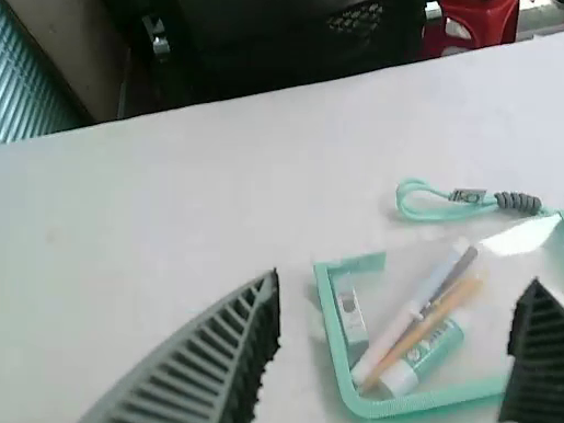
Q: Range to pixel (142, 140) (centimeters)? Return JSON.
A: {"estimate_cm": 56.6}
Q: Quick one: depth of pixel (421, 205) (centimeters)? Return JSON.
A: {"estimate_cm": 44.6}
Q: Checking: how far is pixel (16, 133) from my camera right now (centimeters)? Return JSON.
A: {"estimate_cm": 103.5}
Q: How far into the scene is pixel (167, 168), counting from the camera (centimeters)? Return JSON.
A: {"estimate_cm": 52.9}
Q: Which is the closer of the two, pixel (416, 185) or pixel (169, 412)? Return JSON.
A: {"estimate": "pixel (169, 412)"}
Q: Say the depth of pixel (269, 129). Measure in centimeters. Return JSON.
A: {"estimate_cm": 54.7}
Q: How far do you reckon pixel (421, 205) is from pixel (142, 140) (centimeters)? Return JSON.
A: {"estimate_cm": 31.7}
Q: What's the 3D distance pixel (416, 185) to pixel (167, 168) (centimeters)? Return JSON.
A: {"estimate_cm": 25.9}
